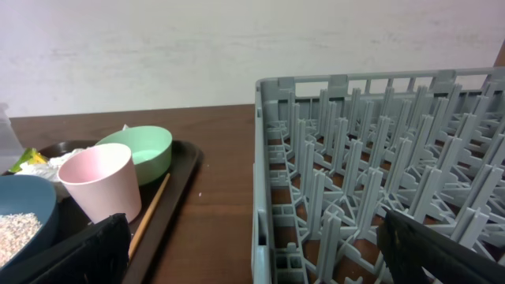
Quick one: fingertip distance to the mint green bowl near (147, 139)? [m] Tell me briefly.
Around 0.384 meters, I'd say.
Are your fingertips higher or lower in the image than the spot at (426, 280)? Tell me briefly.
The fingertips are higher in the image.
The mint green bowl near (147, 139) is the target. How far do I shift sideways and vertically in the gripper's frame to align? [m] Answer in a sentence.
It's 0.176 meters to the left and 0.107 meters down in the gripper's frame.
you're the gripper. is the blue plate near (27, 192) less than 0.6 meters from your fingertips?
Yep.
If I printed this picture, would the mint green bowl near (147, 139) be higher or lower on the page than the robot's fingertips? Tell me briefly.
The mint green bowl near (147, 139) is higher in the picture.
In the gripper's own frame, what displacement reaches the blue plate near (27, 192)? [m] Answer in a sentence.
In the gripper frame, the offset from the fingertips to the blue plate near (27, 192) is 0.289 meters to the left, 0.124 meters down and 0.196 meters forward.
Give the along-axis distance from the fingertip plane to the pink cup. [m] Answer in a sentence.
It's 0.146 meters.
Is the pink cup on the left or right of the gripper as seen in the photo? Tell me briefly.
The pink cup? left.
